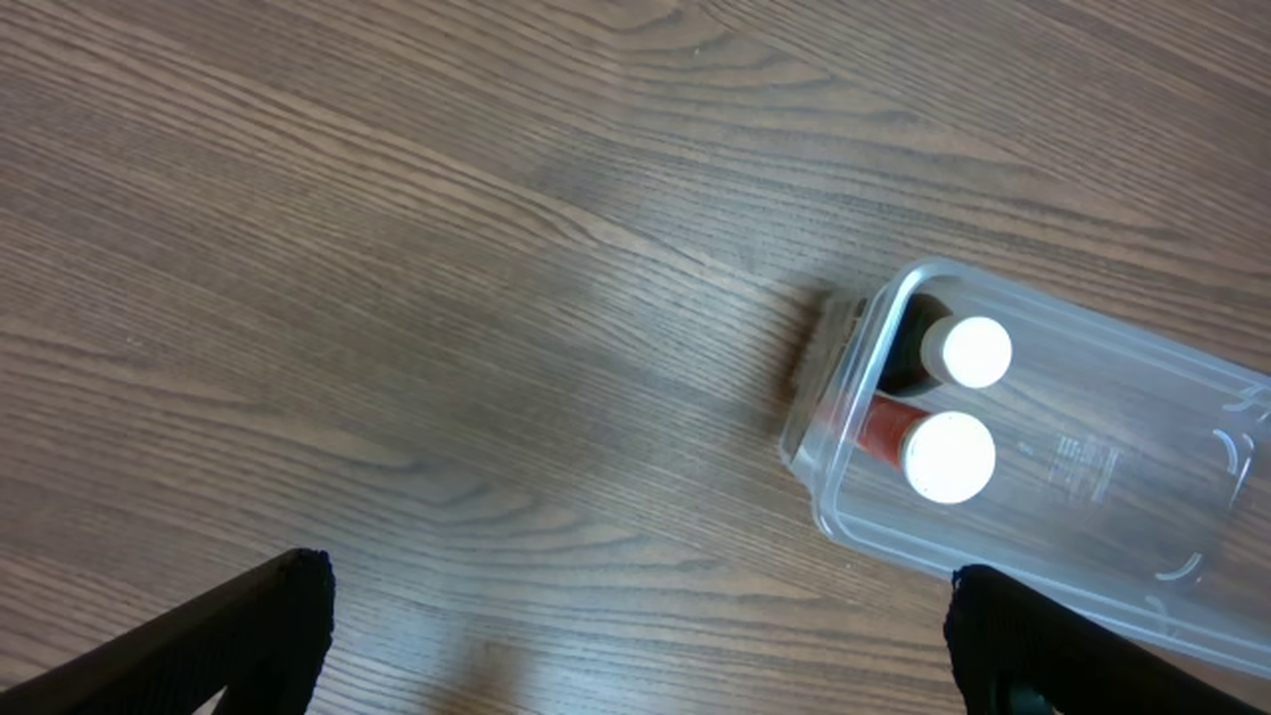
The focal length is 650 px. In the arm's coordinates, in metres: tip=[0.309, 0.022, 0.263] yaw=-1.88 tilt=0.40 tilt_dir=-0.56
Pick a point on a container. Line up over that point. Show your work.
Container: pixel (1119, 513)
Going straight down, the gripper lands at: (586, 383)
Offset right in the image ≈ 0.335 m
Offset up in the image ≈ -0.082 m
Image right, in the arm's axes = (cos(yaw), sin(yaw)) = (cos(-1.88), sin(-1.88)) = (-0.304, -0.953)
Image up, in the arm's axes = (-sin(yaw), cos(yaw)) = (0.953, -0.304)
Move = offset right · image right + offset up · image up = 0.335 · (-0.304, -0.953) + (-0.082) · (0.953, -0.304) = (-0.180, -0.294) m
New position = tip + move = (0.309, 0.022) + (-0.180, -0.294) = (0.129, -0.272) m
Length of the move = √((-0.180)² + (-0.294)²) = 0.345 m
Already lined up (within 0.02 m)? 0.345 ≥ 0.02, so no
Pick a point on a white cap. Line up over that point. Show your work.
White cap: pixel (946, 449)
Going straight down, the gripper lands at: (586, 383)
Offset right in the image ≈ 0.129 m
Offset up in the image ≈ -0.009 m
Image right, in the arm's axes = (cos(yaw), sin(yaw)) = (cos(-1.88), sin(-1.88)) = (-0.304, -0.953)
Image up, in the arm's axes = (-sin(yaw), cos(yaw)) = (0.953, -0.304)
Move = offset right · image right + offset up · image up = 0.129 · (-0.304, -0.953) + (-0.009) · (0.953, -0.304) = (-0.048, -0.120) m
New position = tip + move = (0.309, 0.022) + (-0.048, -0.120) = (0.261, -0.098) m
Length of the move = √((-0.048)² + (-0.120)²) = 0.129 m
Already lined up (within 0.02 m)? 0.129 ≥ 0.02, so no
